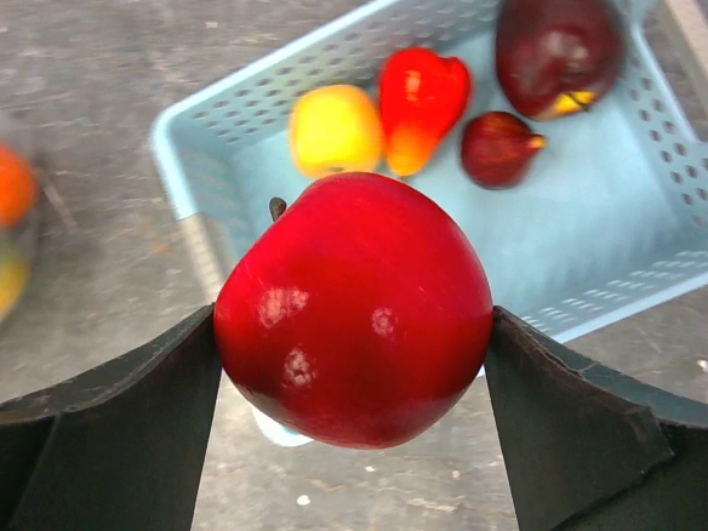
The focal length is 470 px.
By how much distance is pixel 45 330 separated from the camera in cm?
38.1

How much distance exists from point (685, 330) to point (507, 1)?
0.24 metres

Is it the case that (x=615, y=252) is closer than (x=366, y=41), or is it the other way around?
(x=366, y=41)

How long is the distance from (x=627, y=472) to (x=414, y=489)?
11.48 inches

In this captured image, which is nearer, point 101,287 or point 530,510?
point 530,510

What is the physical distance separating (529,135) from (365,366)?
22.2 centimetres

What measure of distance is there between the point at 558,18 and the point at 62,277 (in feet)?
1.30

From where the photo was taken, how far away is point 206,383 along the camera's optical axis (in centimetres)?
12.8

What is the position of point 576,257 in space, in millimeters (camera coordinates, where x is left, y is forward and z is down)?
(-150, 315, -5)

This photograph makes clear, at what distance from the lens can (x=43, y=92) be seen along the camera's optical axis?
389 millimetres

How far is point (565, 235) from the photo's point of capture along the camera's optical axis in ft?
1.04

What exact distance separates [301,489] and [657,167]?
1.072 feet

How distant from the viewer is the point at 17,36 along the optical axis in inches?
15.52

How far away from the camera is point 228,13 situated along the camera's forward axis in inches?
14.36

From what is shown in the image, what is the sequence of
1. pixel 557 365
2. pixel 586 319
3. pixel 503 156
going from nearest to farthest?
1. pixel 557 365
2. pixel 586 319
3. pixel 503 156

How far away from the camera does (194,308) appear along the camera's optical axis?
1.186ft

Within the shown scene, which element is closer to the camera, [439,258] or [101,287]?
[439,258]

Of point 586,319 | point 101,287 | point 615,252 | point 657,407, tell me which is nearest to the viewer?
point 657,407

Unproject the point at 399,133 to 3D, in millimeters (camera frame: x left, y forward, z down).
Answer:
(-29, 296, -83)

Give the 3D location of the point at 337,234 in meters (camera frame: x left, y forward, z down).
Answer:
(0.004, 0.114, -0.007)

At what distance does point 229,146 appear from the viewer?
1.123ft

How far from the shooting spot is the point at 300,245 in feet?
0.38

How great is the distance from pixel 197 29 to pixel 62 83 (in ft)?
0.40
